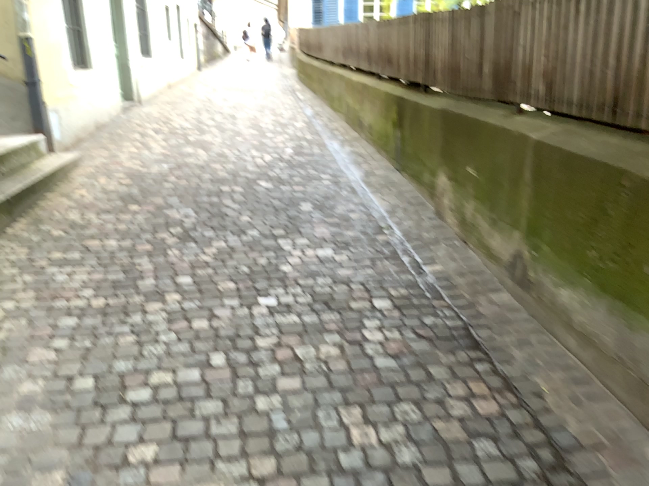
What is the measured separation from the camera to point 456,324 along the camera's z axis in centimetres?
266

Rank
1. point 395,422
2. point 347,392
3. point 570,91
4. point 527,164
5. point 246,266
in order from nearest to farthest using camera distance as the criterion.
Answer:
point 395,422 → point 347,392 → point 570,91 → point 527,164 → point 246,266

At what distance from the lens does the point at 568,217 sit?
2.30 meters

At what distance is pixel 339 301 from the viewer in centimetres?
286

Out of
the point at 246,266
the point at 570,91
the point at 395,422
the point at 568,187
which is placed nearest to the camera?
the point at 395,422

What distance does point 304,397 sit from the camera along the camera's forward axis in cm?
211

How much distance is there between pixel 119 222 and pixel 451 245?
233 centimetres

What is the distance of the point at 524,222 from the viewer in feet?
8.78

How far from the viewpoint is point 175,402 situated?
6.77 feet

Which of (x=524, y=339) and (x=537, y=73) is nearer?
(x=524, y=339)

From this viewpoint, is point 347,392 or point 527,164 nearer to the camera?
point 347,392

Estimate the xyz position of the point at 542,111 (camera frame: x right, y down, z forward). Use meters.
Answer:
(1.13, -0.67, 2.73)

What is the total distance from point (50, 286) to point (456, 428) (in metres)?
2.25

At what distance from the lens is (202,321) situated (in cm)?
262

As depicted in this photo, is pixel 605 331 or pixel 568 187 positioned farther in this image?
pixel 568 187

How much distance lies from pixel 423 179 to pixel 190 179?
211 centimetres

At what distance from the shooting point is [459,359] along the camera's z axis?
2.38m

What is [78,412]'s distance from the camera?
6.56 ft

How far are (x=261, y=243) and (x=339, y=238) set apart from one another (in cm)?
54

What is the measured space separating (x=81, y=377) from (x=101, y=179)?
311cm

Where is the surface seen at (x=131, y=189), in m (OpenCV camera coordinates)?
(-1.61, -0.46, 4.64)

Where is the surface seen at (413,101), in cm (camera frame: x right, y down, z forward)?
(78, -117, 447)

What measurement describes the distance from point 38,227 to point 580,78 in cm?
345
